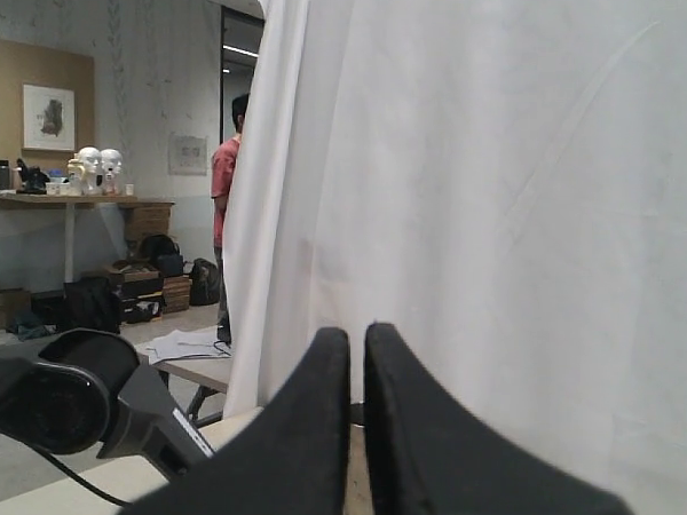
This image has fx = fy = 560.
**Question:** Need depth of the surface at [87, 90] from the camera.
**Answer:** 171.7 in

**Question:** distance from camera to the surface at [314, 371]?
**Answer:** 3.7 in

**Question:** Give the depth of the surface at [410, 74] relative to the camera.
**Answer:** 33.9 in

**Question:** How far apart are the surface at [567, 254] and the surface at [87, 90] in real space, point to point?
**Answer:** 175.9 in

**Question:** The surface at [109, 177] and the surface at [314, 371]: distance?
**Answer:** 184.2 in

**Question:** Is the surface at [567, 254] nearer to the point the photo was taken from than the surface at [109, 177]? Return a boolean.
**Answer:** true

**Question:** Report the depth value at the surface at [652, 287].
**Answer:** 27.3 in

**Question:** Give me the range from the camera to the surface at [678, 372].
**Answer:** 26.8 in

